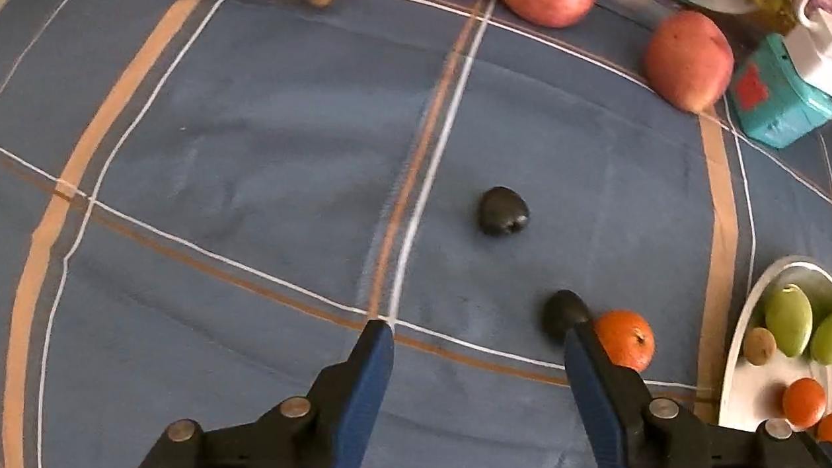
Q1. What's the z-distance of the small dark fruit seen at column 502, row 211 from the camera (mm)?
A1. 201 mm

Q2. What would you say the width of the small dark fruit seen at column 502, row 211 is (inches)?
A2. 1 in

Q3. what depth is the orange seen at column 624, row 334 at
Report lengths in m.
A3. 0.18 m

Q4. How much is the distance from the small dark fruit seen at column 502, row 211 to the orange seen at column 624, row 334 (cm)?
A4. 9 cm

